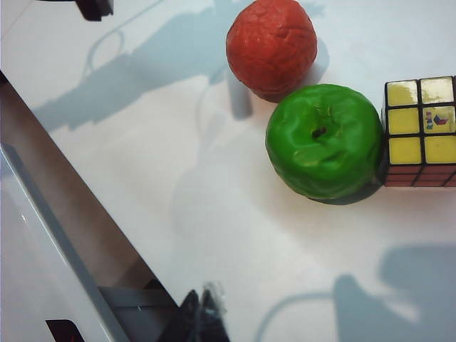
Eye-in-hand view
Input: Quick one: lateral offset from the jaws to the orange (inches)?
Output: right by 1.4 inches
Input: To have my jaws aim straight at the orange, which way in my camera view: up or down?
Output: up
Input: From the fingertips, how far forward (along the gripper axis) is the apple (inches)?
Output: 4.8 inches
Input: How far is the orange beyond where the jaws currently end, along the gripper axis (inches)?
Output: 7.4 inches
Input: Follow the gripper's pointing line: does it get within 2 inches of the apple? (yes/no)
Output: no
